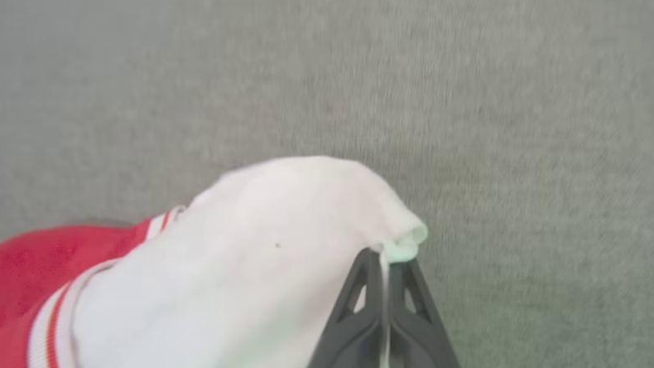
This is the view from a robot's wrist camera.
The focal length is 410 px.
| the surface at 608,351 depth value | 130 mm |
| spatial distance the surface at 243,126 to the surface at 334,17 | 71 mm |
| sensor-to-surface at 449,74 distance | 179 mm |
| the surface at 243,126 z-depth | 193 mm |
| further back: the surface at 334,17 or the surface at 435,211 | The surface at 334,17 |
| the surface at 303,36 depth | 206 mm |
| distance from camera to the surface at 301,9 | 213 mm |
